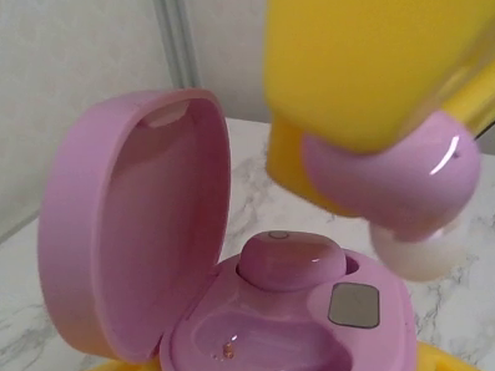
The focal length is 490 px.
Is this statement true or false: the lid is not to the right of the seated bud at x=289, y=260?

True.

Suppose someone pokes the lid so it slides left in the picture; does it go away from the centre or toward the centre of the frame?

Away from the centre.

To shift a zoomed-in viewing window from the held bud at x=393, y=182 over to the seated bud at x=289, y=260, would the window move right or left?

Left.

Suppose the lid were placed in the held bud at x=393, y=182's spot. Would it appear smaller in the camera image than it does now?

No.

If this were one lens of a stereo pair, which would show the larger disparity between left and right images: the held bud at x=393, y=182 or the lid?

The held bud.

